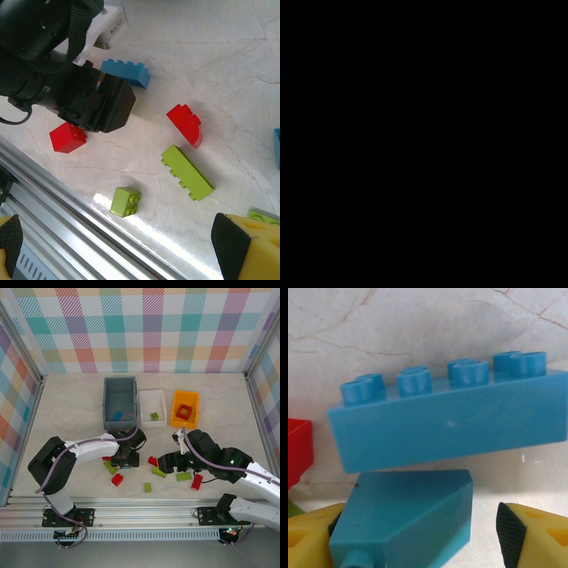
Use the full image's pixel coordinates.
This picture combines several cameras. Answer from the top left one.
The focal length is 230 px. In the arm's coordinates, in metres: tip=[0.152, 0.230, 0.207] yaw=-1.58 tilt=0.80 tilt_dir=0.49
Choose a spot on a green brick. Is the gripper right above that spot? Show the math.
Green brick: at (187, 173)
Where the gripper would land: (191, 203)
Error right in the picture ≈ 0.004 m
Error up in the picture ≈ 0.033 m
Picture right, in the arm's axes = (cos(yaw), sin(yaw)) = (cos(-1.58), sin(-1.58)) = (-0.009, -1.000)
Picture up, in the arm's axes = (-sin(yaw), cos(yaw)) = (1.000, -0.009)
Move = error right × picture right + error up × picture up = 0.004 × (-0.009, -1.000) + 0.033 × (1.000, -0.009) = (0.033, -0.004) m
New position = tip + move = (0.152, 0.230) + (0.033, -0.004) = (0.185, 0.226) m
Length of the move = √(0.033² + (-0.004)²) = 0.033 m
Lined up (within 0.02 m)? 0.033 ≥ 0.02, so no
